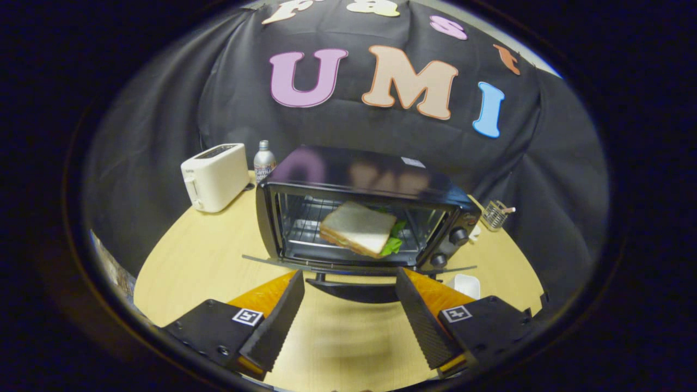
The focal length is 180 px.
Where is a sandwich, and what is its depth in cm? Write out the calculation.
Pixel: (356, 227)
Endpoints: (325, 218), (401, 242)
Apparent size = √((401 - 325)² + (242 - 218)²) = 80 px
True size ≈ 12.3 cm
Distance = focal length × true size / apparent size = 180 × 12.3 / 80 = 27.7 cm
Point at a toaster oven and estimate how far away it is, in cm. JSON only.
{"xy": [325, 176], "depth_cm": 22.9}
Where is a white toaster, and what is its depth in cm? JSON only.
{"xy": [214, 170], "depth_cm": 33.4}
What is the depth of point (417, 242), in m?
0.296
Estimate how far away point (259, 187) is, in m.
0.191
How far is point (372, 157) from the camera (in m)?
0.345
